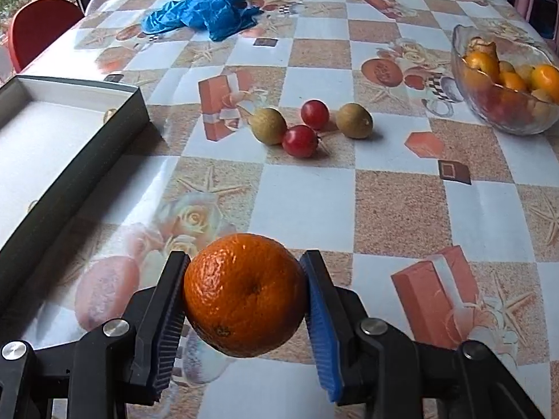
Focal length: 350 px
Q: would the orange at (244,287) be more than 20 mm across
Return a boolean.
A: true
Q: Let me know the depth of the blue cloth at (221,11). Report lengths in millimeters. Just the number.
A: 393
